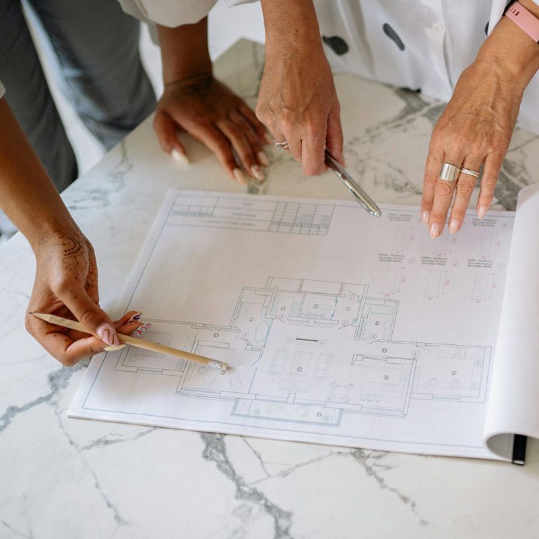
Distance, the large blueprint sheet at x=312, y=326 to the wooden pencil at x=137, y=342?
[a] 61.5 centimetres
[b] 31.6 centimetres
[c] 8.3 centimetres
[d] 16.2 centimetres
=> d
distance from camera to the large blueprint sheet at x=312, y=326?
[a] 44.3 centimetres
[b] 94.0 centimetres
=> b
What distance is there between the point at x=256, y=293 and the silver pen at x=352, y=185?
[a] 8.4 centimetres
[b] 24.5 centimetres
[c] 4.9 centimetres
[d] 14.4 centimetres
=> d
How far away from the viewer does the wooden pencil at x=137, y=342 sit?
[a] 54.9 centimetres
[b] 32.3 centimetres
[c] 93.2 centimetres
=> c
